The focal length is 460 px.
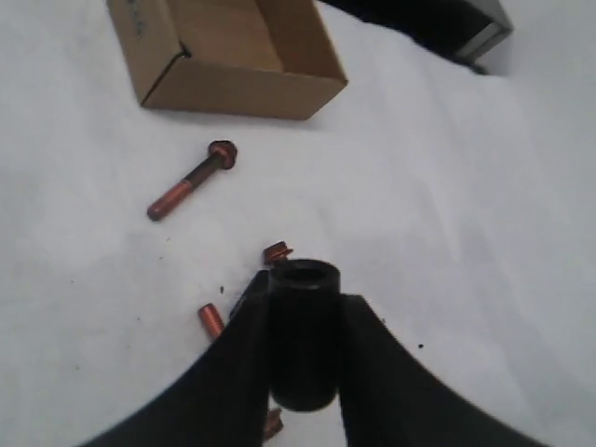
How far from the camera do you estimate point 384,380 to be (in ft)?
0.253

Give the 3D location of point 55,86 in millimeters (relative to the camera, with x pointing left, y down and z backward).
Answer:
(127, -61, -242)

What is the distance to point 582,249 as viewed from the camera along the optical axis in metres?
0.642

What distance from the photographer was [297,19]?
376 millimetres

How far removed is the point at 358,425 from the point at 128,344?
0.500ft

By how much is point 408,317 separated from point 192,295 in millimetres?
175

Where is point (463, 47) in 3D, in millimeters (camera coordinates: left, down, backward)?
(-261, -249, -735)

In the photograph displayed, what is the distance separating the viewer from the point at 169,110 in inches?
11.19

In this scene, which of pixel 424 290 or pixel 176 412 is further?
pixel 424 290

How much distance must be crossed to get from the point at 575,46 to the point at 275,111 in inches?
23.96

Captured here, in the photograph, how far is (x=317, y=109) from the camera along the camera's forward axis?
1.200 feet

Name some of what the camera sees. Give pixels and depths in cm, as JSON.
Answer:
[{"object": "black sleeve", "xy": [304, 345], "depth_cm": 10.1}]

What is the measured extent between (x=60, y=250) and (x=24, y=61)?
0.103 m

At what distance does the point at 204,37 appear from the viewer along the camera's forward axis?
0.332 meters

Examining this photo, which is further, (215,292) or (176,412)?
(215,292)

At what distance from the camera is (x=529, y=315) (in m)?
0.462

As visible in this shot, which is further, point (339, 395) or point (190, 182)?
point (190, 182)

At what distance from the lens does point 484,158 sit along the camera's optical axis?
22.17 inches
